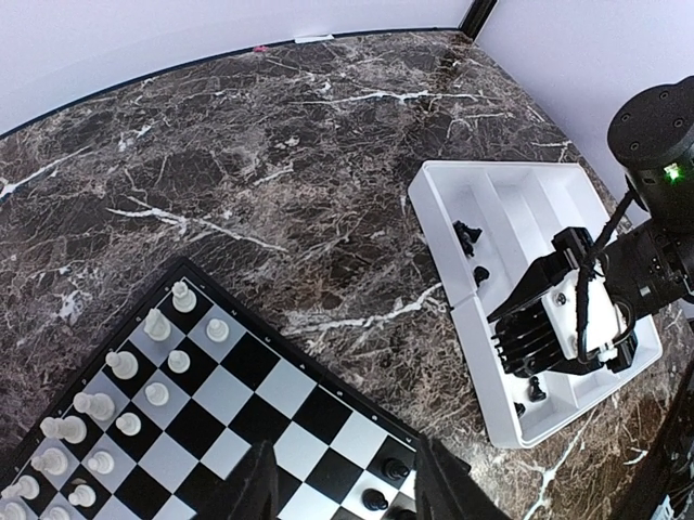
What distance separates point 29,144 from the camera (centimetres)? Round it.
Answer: about 30 cm
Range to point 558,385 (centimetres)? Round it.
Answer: about 29 cm
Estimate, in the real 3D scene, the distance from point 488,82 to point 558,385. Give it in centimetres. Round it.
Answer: about 47 cm
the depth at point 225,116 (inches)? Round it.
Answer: about 14 in
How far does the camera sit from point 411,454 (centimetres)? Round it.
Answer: about 25 cm
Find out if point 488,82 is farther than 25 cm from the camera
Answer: yes
